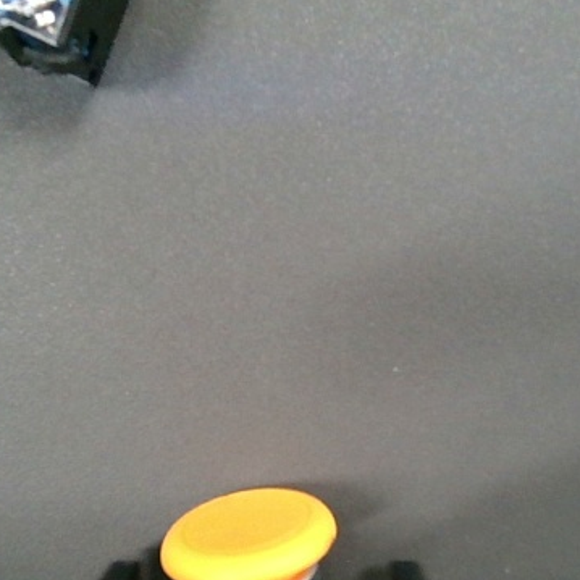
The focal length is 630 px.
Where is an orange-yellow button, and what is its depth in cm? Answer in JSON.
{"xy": [244, 545], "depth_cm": 13.3}
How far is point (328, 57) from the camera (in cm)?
14.4
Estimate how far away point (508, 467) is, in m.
0.162
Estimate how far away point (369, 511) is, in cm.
16.2
